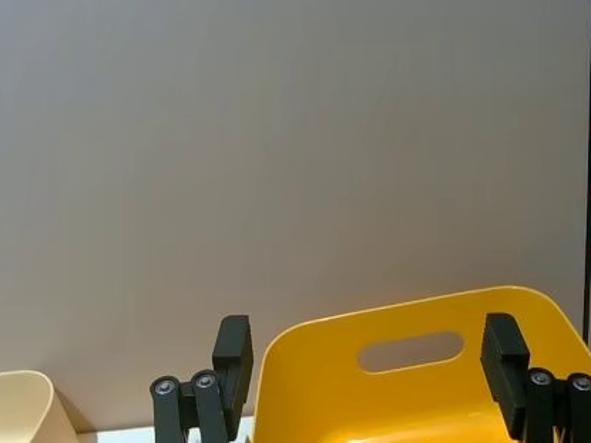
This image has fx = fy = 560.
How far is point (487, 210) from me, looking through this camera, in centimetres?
37.2 centimetres

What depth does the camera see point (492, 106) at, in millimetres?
334 millimetres

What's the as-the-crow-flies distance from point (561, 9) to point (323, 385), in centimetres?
29.9 centimetres

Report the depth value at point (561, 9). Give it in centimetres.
30.0 centimetres

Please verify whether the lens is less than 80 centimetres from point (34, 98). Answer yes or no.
yes

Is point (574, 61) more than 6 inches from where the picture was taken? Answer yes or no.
yes

